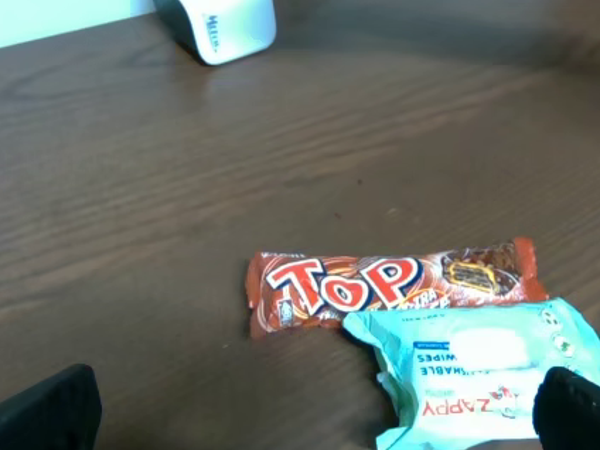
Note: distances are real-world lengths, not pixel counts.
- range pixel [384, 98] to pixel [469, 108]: 8 centimetres.
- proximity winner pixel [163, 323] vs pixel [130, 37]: Pixel [163, 323].
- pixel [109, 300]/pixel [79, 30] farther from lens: Pixel [79, 30].
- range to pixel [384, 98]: 41 centimetres.
